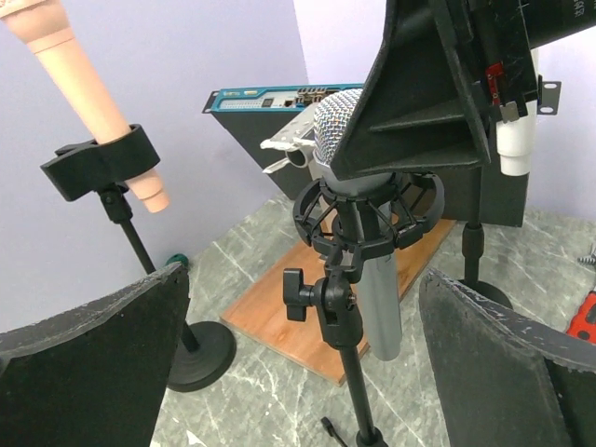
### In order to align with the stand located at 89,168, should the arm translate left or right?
left

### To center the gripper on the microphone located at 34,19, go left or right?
left

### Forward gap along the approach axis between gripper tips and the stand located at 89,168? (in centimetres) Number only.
20.2

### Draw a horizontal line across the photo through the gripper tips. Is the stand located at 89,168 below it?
no

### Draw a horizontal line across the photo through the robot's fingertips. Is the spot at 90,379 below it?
yes

